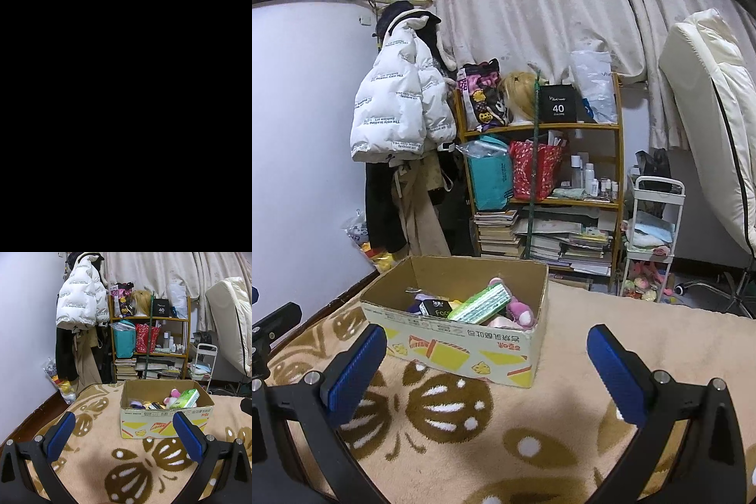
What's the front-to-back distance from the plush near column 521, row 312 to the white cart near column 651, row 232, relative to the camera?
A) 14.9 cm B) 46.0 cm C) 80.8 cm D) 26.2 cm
B
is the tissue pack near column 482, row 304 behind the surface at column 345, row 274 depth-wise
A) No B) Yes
A
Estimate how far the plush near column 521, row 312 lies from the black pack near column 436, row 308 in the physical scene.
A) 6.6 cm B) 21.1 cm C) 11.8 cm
C
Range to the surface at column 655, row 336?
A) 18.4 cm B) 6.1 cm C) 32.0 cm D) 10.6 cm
C
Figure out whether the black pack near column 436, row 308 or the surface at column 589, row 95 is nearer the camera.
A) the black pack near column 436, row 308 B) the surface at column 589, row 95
A
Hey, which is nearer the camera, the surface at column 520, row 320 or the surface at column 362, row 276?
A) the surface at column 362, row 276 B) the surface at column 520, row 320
B
